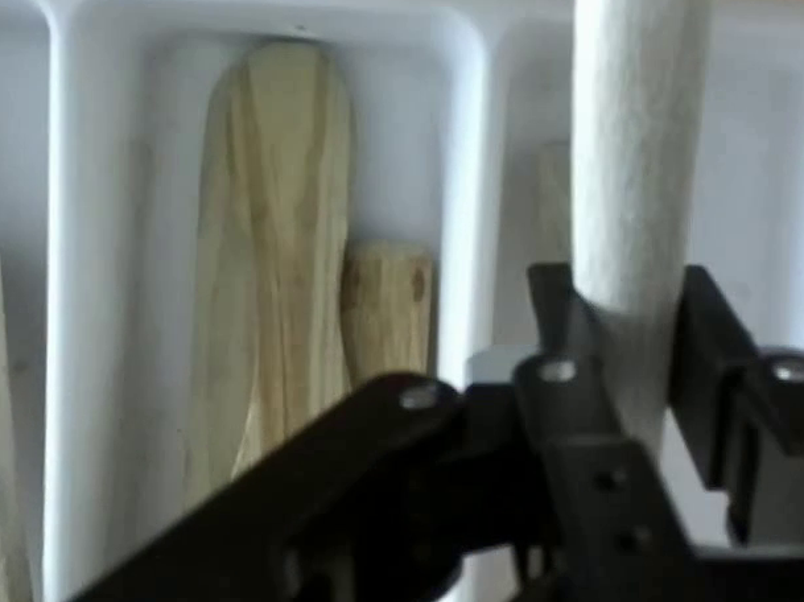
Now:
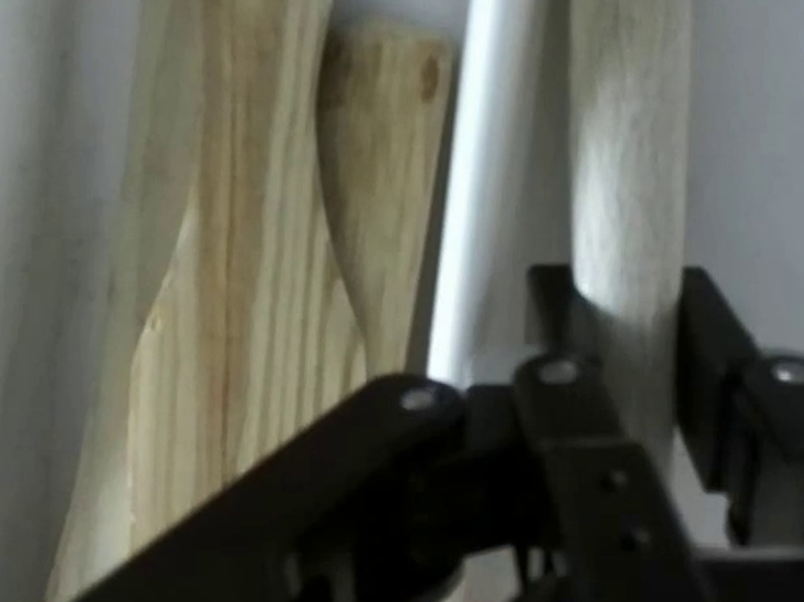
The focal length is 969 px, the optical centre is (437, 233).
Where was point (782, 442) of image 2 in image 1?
on the gripper
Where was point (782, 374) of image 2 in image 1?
on the gripper
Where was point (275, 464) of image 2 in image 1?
on the gripper
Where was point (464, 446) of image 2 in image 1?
on the gripper
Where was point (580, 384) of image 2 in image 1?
on the gripper
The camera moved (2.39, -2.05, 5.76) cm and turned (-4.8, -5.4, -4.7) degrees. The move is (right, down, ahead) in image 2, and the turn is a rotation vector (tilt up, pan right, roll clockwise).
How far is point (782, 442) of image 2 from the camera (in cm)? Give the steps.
Same point in image 1: it moves with the camera, so can't triangulate
Depth by eye ≈ 11.4 cm
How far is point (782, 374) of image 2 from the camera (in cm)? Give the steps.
Same point in image 1: it moves with the camera, so can't triangulate
Depth by eye ≈ 12.8 cm
